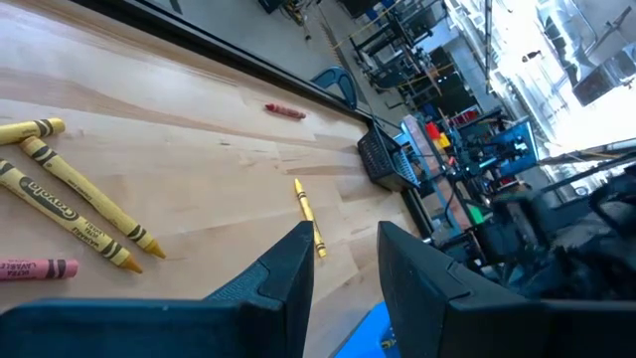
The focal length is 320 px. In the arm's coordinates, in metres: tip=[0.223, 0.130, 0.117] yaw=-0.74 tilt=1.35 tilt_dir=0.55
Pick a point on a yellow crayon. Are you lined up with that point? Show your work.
Yellow crayon: pixel (34, 147)
Where the gripper would land if it went straight down: (129, 345)
Error right in the picture ≈ -0.093 m
Error up in the picture ≈ 0.064 m
Picture right, in the arm's axes = (cos(yaw), sin(yaw)) = (cos(-0.74), sin(-0.74)) = (0.738, -0.674)
Picture up, in the arm's axes = (-sin(yaw), cos(yaw)) = (0.674, 0.738)
Move = error right × picture right + error up × picture up = -0.093 × (0.738, -0.674) + 0.064 × (0.674, 0.738) = (-0.025, 0.110) m
Target = tip + move = (0.223, 0.130) + (-0.025, 0.110) = (0.198, 0.240) m
Length of the move = √((-0.025)² + 0.110²) = 0.113 m
Lined up (within 0.02 m)? 0.113 ≥ 0.02, so no
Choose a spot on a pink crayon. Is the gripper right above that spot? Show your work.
Pink crayon: pixel (16, 268)
Where the gripper would land if it went straight down: (129, 345)
Error right in the picture ≈ -0.063 m
Error up in the picture ≈ 0.008 m
Picture right, in the arm's axes = (cos(yaw), sin(yaw)) = (cos(-0.74), sin(-0.74)) = (0.738, -0.674)
Picture up, in the arm's axes = (-sin(yaw), cos(yaw)) = (0.674, 0.738)
Move = error right × picture right + error up × picture up = -0.063 × (0.738, -0.674) + 0.008 × (0.674, 0.738) = (-0.041, 0.048) m
Target = tip + move = (0.223, 0.130) + (-0.041, 0.048) = (0.182, 0.178) m
Length of the move = √((-0.041)² + 0.048²) = 0.063 m
Lined up (within 0.02 m)? 0.063 ≥ 0.02, so no
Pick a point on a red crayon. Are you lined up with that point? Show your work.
Red crayon: pixel (272, 107)
Where the gripper would land if it went straight down: (129, 345)
Error right in the picture ≈ 0.041 m
Error up in the picture ≈ 0.303 m
Picture right, in the arm's axes = (cos(yaw), sin(yaw)) = (cos(-0.74), sin(-0.74)) = (0.738, -0.674)
Picture up, in the arm's axes = (-sin(yaw), cos(yaw)) = (0.674, 0.738)
Move = error right × picture right + error up × picture up = 0.041 × (0.738, -0.674) + 0.303 × (0.674, 0.738) = (0.234, 0.196) m
Target = tip + move = (0.223, 0.130) + (0.234, 0.196) = (0.457, 0.326) m
Length of the move = √(0.234² + 0.196²) = 0.305 m
Lined up (within 0.02 m)? 0.305 ≥ 0.02, so no
